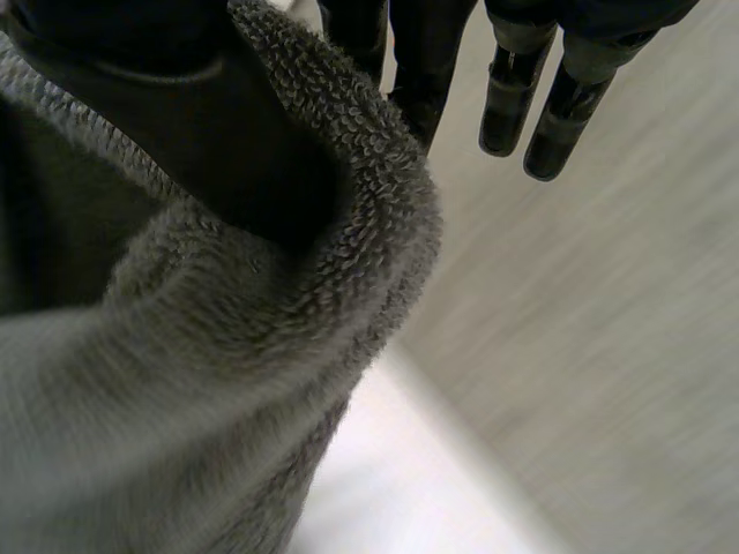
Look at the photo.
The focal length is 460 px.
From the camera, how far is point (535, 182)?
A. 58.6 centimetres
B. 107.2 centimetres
A
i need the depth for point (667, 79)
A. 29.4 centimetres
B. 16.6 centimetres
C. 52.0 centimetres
C
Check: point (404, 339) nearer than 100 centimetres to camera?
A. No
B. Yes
B
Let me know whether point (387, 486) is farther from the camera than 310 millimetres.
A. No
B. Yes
B
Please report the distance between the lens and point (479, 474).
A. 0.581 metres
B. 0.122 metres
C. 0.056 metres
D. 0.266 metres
A
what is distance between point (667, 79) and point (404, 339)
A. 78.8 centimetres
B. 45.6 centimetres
B
